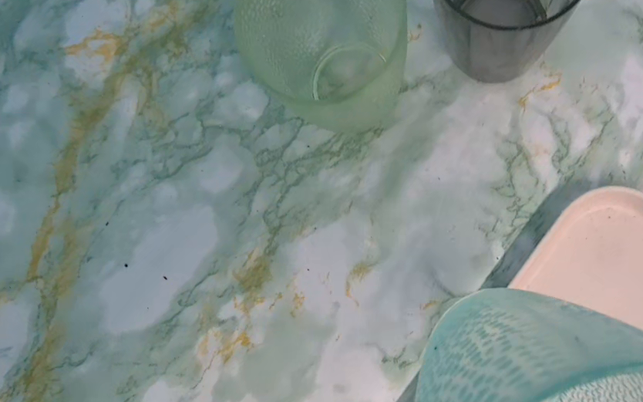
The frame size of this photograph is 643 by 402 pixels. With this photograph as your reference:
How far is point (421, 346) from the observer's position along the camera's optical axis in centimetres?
27.5

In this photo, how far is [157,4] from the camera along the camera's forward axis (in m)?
0.34

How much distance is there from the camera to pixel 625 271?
0.26 meters

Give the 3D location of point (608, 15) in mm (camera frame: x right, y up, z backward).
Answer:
(163, 98, -283)

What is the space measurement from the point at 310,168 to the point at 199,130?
70 millimetres

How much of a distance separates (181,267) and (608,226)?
24.1cm

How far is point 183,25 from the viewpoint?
338 millimetres

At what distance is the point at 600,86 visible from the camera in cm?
27.8

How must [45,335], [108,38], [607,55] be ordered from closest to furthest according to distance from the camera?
[607,55]
[45,335]
[108,38]

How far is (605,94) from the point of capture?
276 mm

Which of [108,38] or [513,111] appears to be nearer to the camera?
[513,111]

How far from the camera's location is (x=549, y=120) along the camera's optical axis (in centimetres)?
28.1

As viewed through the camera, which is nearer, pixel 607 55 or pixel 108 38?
pixel 607 55

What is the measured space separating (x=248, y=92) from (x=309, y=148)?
48 mm

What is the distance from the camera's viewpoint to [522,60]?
254 mm

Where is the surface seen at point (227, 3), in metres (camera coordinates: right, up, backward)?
(-0.052, 0.107, -0.334)

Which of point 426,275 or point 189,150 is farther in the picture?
point 189,150

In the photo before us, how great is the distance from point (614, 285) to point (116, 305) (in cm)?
28.1

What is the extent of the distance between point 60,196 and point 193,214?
0.08m

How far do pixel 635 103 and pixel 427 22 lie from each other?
0.12m

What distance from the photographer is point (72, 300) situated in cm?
32.3

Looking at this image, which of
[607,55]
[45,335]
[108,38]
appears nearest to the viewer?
[607,55]

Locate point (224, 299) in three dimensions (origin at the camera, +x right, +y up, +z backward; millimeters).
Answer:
(-52, -54, -304)
